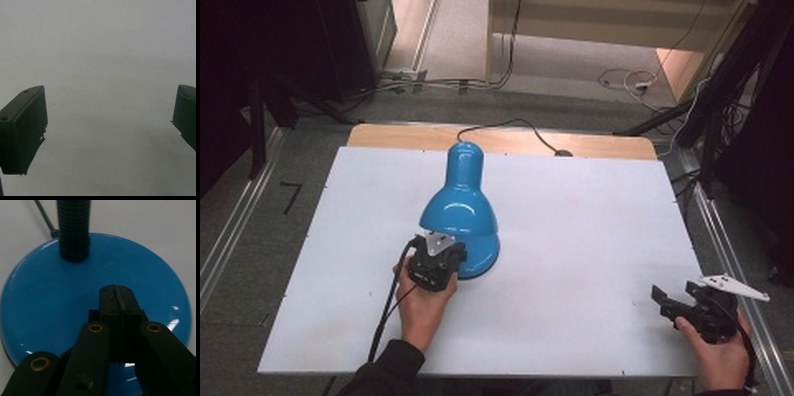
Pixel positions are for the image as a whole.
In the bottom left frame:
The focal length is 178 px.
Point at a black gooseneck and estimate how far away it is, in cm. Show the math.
Pixel: (73, 228)
Edges: (59, 231), (88, 231)
Apparent size = 88 - 59 = 29 px
Real size: about 2.0 cm
Distance = focal length * real size / apparent size = 178 * 2.0 / 29 = 12.3 cm
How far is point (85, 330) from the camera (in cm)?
7.1
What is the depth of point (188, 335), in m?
0.115
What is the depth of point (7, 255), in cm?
17.2
